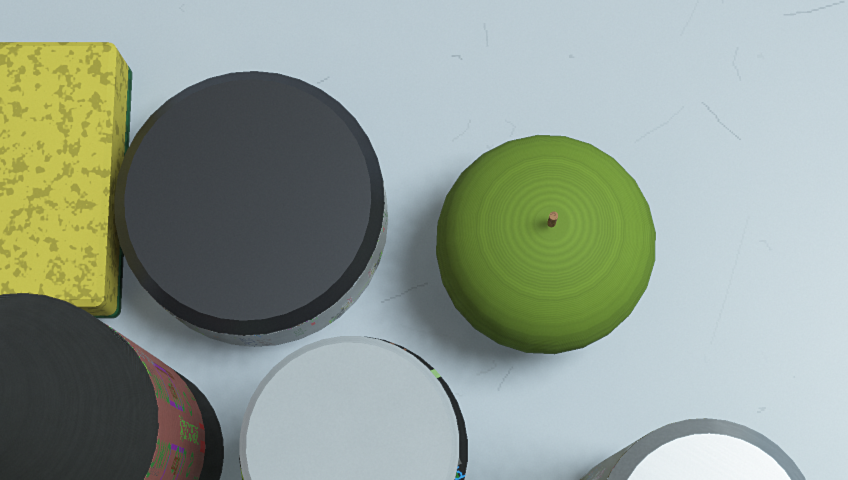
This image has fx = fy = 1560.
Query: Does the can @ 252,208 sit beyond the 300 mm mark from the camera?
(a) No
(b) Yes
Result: b
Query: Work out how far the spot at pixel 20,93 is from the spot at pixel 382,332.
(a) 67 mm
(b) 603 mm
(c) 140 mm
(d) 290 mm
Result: c
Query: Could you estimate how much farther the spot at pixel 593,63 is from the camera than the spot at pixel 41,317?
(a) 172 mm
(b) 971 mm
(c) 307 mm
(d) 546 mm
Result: a
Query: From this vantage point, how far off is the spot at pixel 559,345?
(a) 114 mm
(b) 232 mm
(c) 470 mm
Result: c
